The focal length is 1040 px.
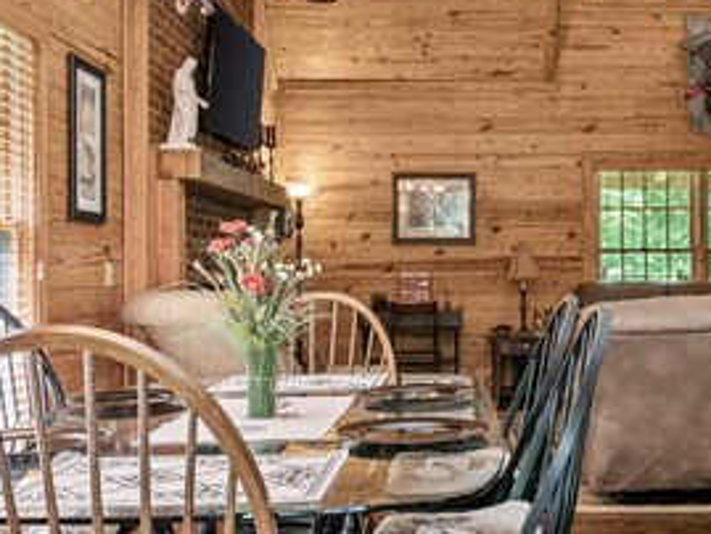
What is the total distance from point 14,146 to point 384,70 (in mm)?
4990

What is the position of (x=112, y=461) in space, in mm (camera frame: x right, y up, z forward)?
(-466, -376, 2101)

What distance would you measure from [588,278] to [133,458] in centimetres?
688

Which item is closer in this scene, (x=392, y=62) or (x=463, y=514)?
(x=463, y=514)

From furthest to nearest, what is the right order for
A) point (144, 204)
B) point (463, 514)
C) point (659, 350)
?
point (144, 204), point (659, 350), point (463, 514)

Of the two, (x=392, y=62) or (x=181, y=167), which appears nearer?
(x=181, y=167)

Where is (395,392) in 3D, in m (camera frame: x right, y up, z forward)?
(0.12, -0.36, 2.99)

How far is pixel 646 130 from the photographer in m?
8.49

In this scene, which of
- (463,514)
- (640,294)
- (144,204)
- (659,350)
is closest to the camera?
(463,514)

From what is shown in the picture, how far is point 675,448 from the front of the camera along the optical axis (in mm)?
4210

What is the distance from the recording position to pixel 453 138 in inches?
341

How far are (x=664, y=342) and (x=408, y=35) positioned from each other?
4.67 metres

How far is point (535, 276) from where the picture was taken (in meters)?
8.35

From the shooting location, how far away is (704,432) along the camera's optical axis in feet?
13.7

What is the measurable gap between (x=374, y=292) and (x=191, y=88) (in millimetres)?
3791

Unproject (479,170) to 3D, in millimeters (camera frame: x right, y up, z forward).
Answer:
(1054, 814, 8640)

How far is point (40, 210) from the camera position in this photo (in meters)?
3.95

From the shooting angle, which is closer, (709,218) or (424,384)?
(424,384)

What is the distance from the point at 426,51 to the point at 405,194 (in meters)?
1.21

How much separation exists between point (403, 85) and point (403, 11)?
2.64ft

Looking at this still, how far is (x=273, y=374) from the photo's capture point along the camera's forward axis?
2578 mm

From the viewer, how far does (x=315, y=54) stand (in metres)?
8.41

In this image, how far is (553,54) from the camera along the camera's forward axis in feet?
27.1
